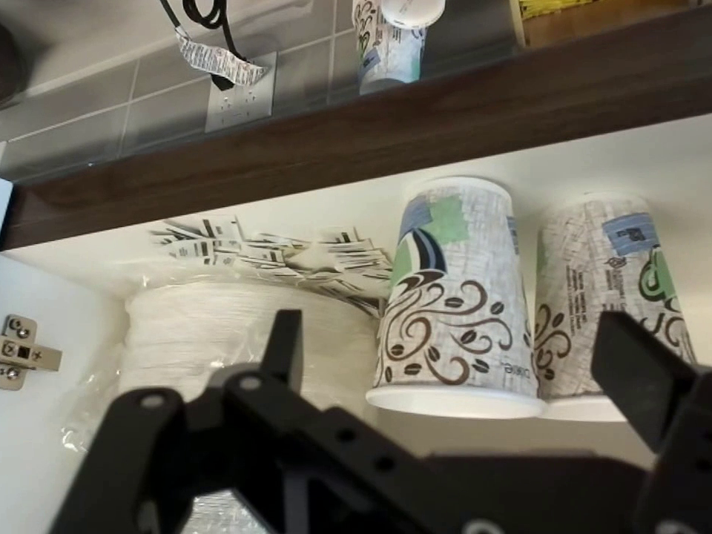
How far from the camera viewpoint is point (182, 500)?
4.14 inches

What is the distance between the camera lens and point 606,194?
295mm

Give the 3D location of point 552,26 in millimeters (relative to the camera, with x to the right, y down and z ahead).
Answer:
(200, -245, 559)

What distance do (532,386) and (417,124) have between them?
0.144 meters

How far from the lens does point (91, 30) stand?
103.3cm

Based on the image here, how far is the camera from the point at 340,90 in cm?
77.4

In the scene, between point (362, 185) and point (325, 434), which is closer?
point (325, 434)

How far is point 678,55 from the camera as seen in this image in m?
0.243

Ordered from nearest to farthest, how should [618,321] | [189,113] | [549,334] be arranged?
1. [618,321]
2. [549,334]
3. [189,113]

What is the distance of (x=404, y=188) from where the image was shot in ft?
0.976

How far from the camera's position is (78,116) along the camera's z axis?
99.2 centimetres

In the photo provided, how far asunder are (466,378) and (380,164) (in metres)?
0.122

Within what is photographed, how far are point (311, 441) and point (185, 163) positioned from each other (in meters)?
0.299

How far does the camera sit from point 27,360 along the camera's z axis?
40.0 cm

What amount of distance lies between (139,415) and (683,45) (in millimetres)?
266

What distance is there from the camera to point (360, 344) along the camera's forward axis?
0.457 m

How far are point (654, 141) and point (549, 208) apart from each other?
69mm

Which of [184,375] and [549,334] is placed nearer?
[549,334]

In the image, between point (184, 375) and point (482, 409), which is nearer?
point (482, 409)

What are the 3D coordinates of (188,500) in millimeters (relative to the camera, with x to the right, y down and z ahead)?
(-34, 47, 109)

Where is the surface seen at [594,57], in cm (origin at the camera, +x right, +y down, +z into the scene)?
(11.2, -9.8, 25.8)

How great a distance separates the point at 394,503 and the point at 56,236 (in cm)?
38.1

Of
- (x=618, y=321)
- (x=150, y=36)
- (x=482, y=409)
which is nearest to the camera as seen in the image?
(x=618, y=321)
